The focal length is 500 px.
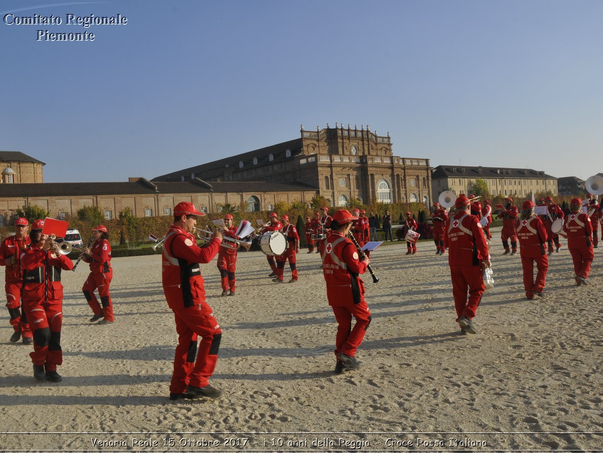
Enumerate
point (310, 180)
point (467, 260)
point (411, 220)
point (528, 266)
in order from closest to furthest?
point (467, 260) < point (528, 266) < point (411, 220) < point (310, 180)

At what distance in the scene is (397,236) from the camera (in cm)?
3364

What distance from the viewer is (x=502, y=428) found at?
4.10 metres

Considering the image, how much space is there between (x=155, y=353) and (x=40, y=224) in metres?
2.32

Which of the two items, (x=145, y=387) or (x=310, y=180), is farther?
(x=310, y=180)

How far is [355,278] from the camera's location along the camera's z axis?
5.69 metres

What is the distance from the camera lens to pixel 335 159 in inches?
3089

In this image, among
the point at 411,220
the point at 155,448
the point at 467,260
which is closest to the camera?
the point at 155,448

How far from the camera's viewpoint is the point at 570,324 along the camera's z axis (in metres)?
7.29

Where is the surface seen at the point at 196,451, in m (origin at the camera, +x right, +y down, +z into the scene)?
(-0.84, 1.79, 3.95)

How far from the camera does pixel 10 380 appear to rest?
5966 mm

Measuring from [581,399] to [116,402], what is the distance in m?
4.48

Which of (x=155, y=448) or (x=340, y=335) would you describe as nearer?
(x=155, y=448)

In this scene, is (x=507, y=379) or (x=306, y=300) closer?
(x=507, y=379)

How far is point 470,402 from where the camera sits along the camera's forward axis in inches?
183

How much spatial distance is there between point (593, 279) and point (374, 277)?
7463mm

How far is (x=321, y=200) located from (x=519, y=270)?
5530 centimetres

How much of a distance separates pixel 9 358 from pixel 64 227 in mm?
2383

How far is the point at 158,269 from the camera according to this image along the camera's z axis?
20.3 meters

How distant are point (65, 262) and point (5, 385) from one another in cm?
157

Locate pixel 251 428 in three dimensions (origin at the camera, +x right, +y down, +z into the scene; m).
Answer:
(-0.44, 1.76, 4.33)

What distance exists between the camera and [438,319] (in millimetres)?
8276

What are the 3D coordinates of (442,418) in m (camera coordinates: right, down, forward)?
(1.22, 1.65, 4.34)
